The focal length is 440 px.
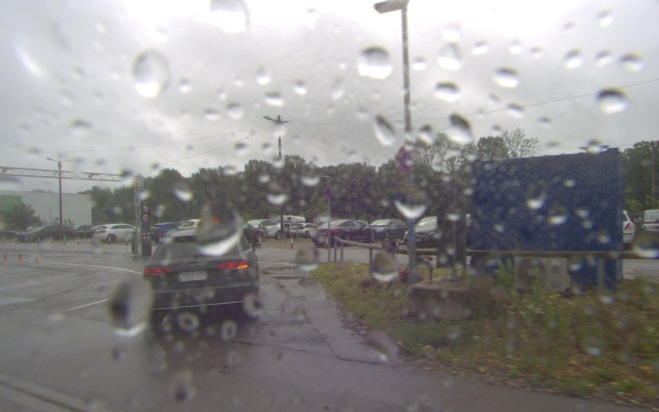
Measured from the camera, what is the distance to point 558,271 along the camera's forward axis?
268 inches

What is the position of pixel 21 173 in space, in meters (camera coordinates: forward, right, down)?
(16.60, -11.09, -1.09)

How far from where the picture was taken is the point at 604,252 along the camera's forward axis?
22.9ft

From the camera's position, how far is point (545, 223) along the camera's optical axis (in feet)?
24.8

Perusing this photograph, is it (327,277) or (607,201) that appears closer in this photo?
(607,201)

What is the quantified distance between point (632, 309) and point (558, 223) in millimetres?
2444

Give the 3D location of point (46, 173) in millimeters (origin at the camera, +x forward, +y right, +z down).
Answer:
(17262, -10603, -1134)

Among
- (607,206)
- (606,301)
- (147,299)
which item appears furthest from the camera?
(607,206)

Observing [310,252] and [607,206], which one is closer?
[607,206]

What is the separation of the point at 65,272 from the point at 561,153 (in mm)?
14470

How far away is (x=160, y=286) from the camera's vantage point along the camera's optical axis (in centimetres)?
625

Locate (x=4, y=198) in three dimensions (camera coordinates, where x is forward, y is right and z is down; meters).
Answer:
(82.28, -58.11, -1.11)

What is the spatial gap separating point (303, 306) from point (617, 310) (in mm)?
4793

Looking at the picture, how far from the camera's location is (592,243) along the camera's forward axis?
280 inches

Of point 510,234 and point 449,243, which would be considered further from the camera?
point 510,234

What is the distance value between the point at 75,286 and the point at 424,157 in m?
9.77

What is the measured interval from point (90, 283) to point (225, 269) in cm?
750

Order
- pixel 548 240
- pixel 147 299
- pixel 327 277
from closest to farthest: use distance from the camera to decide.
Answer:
pixel 147 299, pixel 548 240, pixel 327 277

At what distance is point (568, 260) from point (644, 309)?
6.03 feet

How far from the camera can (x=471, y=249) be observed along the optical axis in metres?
8.28

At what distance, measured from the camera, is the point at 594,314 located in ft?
16.0

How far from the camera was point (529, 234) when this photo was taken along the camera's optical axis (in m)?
7.70

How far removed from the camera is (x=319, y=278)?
37.4 feet
